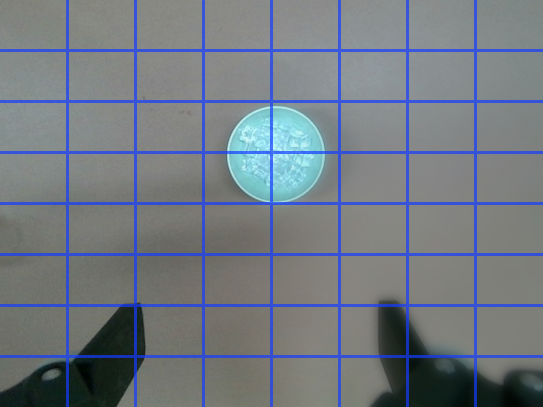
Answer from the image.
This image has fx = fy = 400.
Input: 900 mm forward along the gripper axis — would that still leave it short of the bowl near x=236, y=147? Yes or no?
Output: No
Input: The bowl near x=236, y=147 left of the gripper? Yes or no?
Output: Yes
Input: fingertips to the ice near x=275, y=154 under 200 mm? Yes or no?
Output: No
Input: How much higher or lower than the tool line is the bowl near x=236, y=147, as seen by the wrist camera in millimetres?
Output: up by 36
